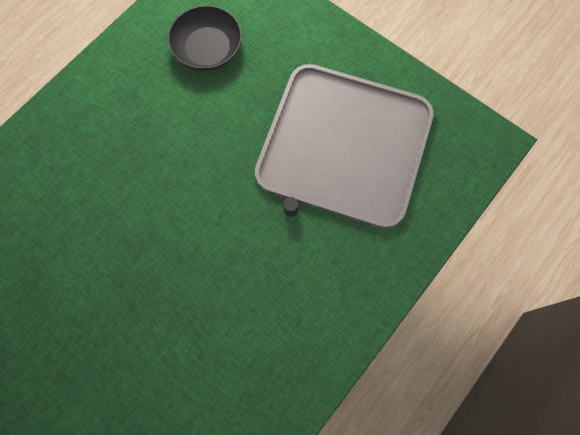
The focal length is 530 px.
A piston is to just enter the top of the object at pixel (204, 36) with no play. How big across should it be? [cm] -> 11.0 cm
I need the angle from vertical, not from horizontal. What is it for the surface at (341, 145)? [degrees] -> 90 degrees
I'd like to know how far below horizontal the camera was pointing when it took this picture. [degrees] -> 73 degrees
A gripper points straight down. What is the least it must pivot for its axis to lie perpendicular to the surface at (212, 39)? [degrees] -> 0 degrees
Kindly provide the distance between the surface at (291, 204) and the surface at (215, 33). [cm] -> 32.1 cm
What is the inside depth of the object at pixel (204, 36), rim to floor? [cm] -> 2.5 cm
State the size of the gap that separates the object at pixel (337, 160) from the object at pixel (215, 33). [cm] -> 8.9 cm
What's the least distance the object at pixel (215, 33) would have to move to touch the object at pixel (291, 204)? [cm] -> 23.6 cm
